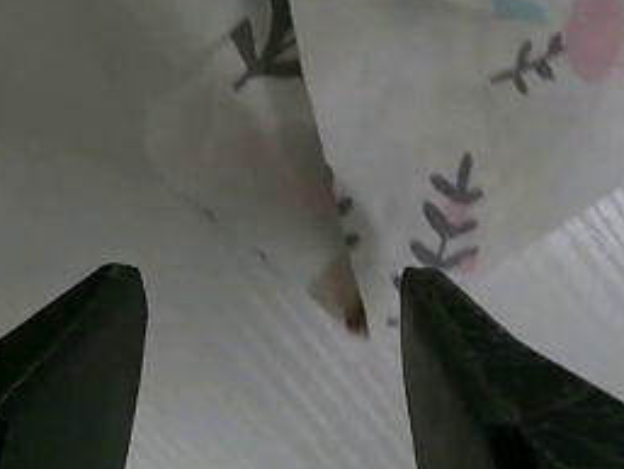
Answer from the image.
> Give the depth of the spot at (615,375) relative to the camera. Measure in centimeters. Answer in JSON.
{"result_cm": 19.2}
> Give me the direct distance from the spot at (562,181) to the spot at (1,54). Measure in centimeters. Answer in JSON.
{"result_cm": 10.2}
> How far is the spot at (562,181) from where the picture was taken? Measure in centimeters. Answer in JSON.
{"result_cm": 17.6}
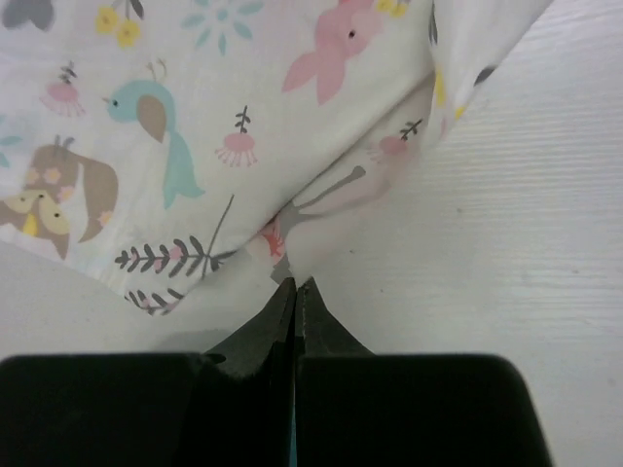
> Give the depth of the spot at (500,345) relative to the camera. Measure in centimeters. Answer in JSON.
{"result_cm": 20.7}
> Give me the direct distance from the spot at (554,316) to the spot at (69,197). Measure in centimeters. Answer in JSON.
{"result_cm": 27.7}
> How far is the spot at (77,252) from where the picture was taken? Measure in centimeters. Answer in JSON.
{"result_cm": 23.2}
